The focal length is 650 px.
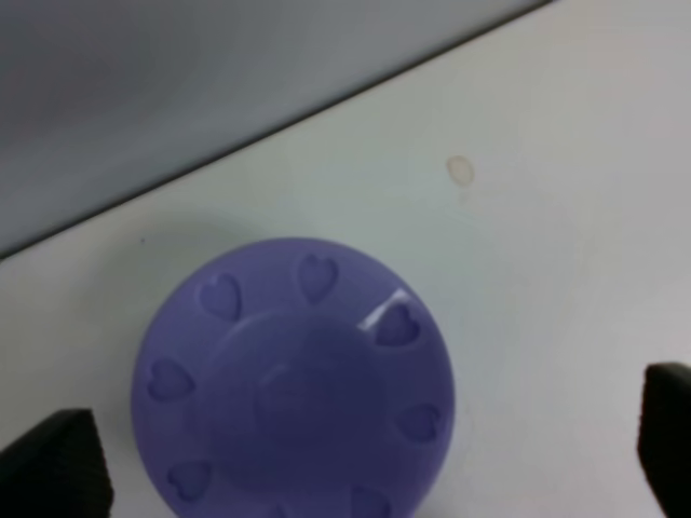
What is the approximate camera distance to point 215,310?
0.141m

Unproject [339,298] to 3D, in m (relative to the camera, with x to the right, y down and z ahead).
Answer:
(-0.003, 0.008, 0.142)

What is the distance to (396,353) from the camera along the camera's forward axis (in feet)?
0.470

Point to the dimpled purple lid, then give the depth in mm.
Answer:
(293, 379), 141 mm

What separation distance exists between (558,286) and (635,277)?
0.024 metres

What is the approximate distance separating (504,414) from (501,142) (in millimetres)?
81

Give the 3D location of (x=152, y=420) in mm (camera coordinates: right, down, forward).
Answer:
(-42, 33, 138)

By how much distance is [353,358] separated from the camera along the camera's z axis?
5.60 inches

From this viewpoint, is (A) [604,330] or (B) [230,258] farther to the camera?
(A) [604,330]

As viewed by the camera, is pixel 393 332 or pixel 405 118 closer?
pixel 393 332

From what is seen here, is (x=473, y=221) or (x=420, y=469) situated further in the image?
(x=473, y=221)

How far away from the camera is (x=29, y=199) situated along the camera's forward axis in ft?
0.559

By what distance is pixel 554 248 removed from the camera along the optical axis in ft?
0.643

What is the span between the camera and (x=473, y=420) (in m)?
0.189

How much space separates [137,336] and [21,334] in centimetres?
3.1

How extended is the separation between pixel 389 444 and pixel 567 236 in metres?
0.092

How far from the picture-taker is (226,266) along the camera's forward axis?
140 millimetres

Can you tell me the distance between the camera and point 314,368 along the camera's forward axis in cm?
14.1
